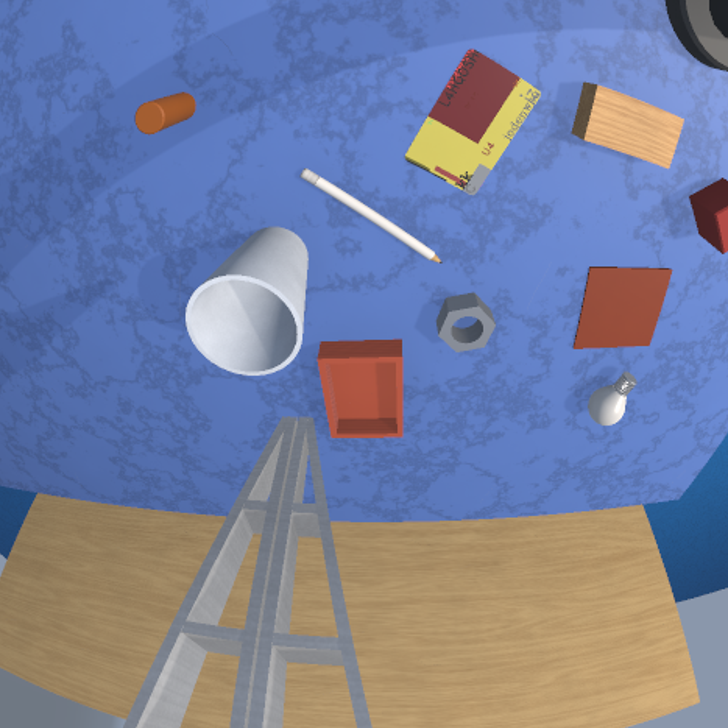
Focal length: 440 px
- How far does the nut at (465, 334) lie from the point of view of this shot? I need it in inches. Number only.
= 13.2
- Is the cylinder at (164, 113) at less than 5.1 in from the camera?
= No.
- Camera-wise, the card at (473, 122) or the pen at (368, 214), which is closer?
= card
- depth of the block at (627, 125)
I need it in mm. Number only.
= 209
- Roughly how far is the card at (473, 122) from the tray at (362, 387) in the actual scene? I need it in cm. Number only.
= 23.5
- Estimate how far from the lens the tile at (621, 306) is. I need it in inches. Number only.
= 12.4
